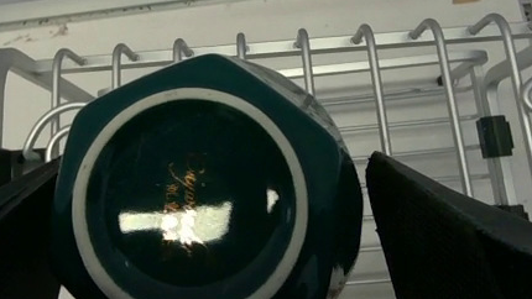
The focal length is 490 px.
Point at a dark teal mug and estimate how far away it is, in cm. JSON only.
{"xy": [207, 225], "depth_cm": 9.6}
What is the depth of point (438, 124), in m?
0.44
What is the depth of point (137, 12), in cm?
49.9
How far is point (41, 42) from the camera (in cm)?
49.3
